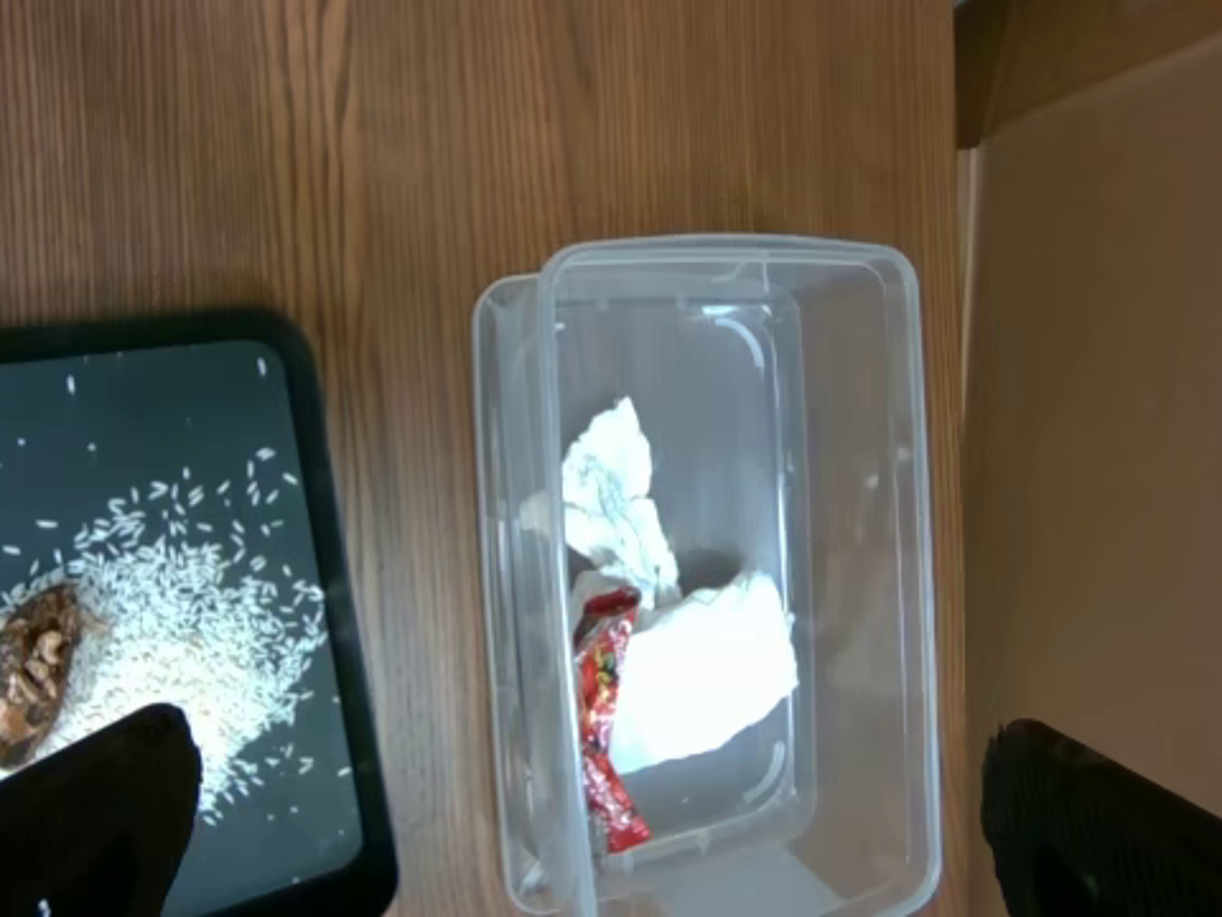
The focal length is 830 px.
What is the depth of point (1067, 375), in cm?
51.1
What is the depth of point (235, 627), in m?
0.364
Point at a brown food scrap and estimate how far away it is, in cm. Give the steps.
Pixel: (42, 627)
Edges: (3, 765), (52, 586)
Size in the image = √((52 - 3)² + (765 - 586)²) = 186 px
True size ≈ 7.2 cm
Depth = focal length × true size / size in the image = 830 × 7.2 / 186 = 32.1 cm
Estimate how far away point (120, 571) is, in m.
0.345
